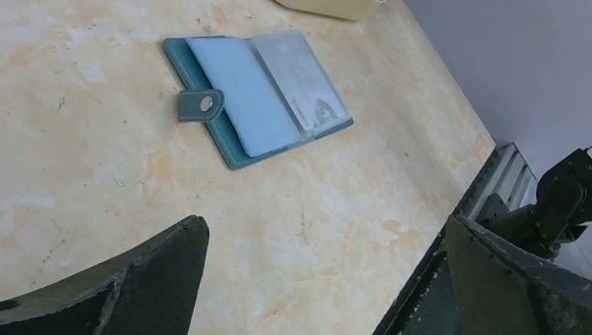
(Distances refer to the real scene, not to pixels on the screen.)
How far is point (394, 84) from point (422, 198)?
0.156m

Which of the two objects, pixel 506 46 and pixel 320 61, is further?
pixel 506 46

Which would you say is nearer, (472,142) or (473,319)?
(473,319)

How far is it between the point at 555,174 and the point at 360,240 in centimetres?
22.3

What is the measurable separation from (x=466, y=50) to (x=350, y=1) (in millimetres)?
351

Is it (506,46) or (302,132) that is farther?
(506,46)

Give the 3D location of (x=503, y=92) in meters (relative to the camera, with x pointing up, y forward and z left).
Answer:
(0.129, 0.709, -0.359)

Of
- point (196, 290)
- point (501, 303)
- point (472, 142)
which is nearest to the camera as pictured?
point (501, 303)

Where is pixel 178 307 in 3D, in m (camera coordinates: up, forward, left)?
(-0.040, 0.123, 0.033)

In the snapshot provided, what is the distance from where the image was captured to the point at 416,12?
2.430ft

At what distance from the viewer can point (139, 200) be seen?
24.2 centimetres

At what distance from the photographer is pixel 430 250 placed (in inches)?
16.23

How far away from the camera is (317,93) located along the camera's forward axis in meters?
0.372

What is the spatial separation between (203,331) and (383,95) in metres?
0.344

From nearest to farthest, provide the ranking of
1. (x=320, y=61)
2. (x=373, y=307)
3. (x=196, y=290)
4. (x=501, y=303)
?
(x=501, y=303) < (x=196, y=290) < (x=373, y=307) < (x=320, y=61)

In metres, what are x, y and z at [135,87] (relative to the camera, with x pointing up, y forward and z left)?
(0.050, 0.273, 0.100)

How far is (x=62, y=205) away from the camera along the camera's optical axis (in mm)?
216

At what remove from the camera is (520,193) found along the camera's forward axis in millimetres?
643

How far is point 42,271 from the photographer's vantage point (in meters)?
0.197

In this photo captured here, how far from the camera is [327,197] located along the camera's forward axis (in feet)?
1.136

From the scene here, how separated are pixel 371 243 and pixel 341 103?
0.418 ft

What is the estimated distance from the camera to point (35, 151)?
21.9 centimetres

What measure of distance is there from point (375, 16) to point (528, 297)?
54.6 cm
